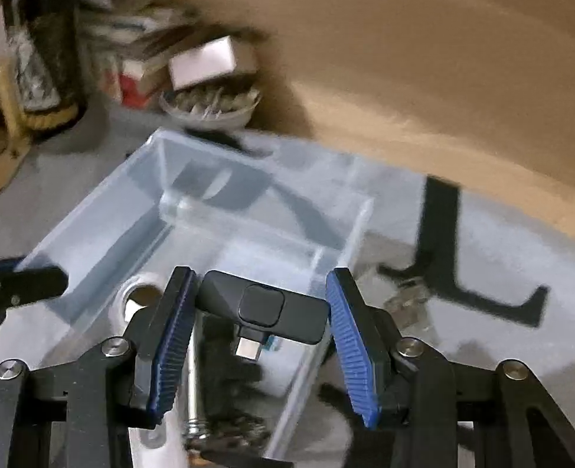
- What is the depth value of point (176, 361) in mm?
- 86mm
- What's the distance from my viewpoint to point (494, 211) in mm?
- 334mm
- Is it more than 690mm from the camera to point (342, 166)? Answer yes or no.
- no
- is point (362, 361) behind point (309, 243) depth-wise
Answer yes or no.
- no
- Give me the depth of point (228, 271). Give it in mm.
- 266mm
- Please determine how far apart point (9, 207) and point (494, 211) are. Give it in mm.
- 479mm
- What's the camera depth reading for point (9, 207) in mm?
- 268mm
